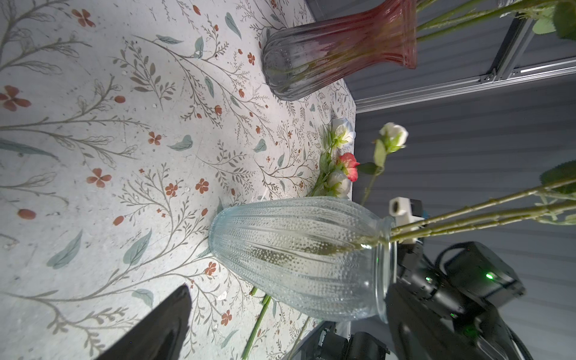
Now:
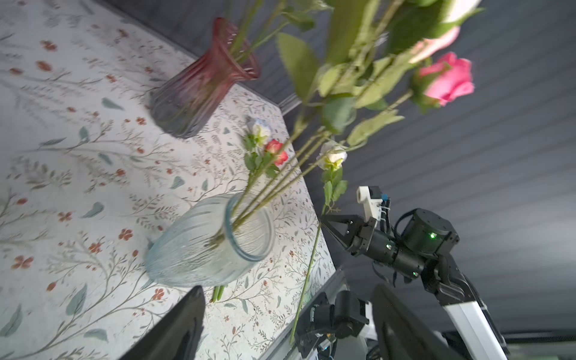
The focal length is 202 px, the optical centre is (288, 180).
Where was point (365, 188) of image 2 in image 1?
moved
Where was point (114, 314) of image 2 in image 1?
[166, 277]
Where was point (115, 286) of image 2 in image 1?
[176, 244]
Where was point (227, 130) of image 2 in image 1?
[313, 108]
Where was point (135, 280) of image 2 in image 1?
[195, 245]
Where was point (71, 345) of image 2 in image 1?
[117, 301]
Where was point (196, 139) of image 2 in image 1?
[288, 105]
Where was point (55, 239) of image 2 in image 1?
[137, 162]
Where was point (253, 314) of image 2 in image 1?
[278, 320]
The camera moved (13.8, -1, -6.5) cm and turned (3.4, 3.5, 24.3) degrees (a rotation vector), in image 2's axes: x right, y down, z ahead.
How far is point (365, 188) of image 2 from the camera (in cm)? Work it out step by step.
Same point in image 1: it moved, so can't triangulate
Depth: about 45.1 cm
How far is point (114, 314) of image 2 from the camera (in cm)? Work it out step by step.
Same point in image 1: (166, 277)
Lens distortion: small, but non-square pixels can throw off triangulation
Depth: about 25.8 cm
